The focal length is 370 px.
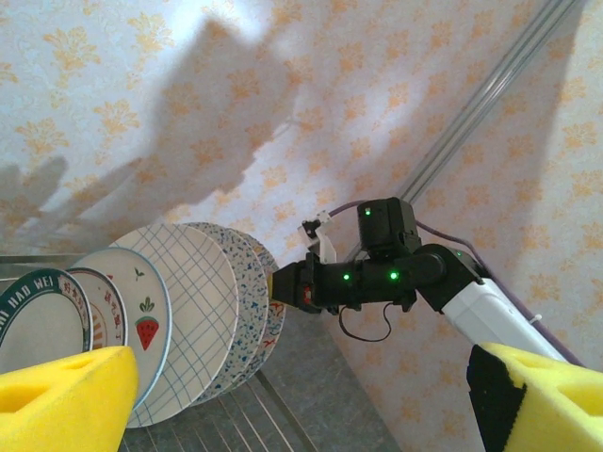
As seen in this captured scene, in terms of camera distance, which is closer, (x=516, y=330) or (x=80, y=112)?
(x=516, y=330)

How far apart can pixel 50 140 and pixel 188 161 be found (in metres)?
0.189

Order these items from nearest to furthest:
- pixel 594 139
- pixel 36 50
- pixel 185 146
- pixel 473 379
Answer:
pixel 473 379
pixel 36 50
pixel 185 146
pixel 594 139

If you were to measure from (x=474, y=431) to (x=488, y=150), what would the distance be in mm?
563

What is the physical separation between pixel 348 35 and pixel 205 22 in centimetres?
22.7

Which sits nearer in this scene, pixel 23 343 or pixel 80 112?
pixel 23 343

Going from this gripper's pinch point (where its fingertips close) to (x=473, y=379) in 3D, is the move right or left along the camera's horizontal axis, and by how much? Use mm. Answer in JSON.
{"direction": "right", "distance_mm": 43}

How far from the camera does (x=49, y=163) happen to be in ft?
1.660

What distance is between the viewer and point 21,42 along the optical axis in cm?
41.5

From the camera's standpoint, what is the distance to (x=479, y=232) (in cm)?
76.5

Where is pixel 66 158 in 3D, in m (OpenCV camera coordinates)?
(-0.322, -0.095, 0.513)

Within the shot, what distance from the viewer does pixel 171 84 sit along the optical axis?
0.513 meters

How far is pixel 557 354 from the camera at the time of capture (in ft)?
1.147

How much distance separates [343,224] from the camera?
2.876 ft

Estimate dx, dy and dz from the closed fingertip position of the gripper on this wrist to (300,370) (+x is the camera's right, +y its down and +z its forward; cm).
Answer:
(0.5, 25.5, 65.1)

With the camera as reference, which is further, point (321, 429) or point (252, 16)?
point (321, 429)

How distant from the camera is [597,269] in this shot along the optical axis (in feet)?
2.009

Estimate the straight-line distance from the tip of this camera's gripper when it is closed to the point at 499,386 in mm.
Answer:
45

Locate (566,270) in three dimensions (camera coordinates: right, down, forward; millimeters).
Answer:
(473, 77, 643)

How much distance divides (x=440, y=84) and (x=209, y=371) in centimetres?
67.1

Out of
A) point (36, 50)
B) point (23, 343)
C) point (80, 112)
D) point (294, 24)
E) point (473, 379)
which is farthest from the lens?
point (294, 24)

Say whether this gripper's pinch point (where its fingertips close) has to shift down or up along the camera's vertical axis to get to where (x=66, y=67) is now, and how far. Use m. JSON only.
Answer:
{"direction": "up", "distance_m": 0.229}

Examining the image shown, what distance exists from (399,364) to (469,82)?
0.631m

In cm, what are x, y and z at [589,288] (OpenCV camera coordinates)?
(49.1, 10.4, 61.6)

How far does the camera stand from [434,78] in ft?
2.358

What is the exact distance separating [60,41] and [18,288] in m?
0.290

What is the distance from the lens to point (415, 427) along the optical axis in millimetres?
778
